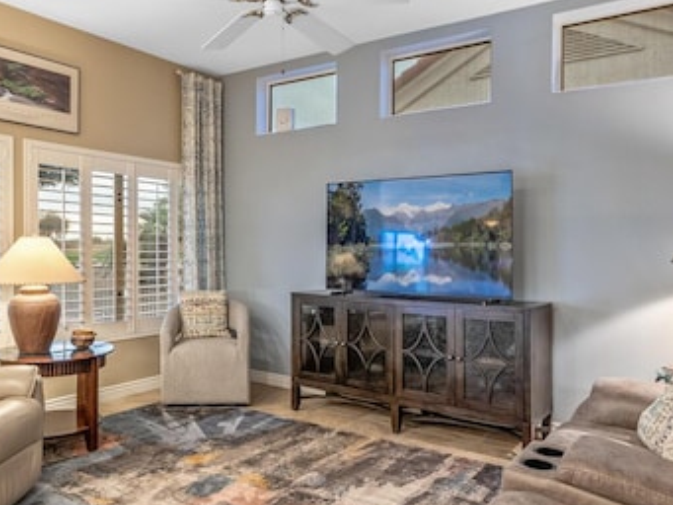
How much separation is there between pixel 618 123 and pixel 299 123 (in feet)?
8.52

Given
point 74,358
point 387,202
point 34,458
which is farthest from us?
point 387,202

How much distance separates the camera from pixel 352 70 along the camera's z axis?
467cm

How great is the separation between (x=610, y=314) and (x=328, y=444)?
1932mm

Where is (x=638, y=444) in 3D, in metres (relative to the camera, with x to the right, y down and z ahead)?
(1.12, 0.71, 2.22)

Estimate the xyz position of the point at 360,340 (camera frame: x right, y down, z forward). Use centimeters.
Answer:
(16, 62, 413)

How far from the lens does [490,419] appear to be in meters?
3.59

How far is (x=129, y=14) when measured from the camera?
4.03 m

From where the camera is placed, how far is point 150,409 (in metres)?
4.33

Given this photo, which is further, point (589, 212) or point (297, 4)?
point (589, 212)

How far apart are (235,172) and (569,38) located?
3028 millimetres

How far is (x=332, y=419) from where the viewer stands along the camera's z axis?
4.19 metres

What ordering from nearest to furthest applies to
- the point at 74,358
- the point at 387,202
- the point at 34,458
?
the point at 34,458 → the point at 74,358 → the point at 387,202

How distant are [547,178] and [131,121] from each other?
329 cm

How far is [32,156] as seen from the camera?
4057 mm

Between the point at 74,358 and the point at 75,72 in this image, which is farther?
the point at 75,72

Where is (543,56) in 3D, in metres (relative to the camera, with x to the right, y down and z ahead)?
(1.38, -1.31, 3.85)

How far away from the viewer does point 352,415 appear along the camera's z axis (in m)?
4.29

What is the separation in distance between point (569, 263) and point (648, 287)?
0.47 metres

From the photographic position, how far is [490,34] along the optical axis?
4063 millimetres

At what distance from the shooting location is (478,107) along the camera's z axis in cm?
412

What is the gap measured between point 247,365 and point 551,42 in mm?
3160

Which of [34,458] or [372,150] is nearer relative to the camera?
[34,458]
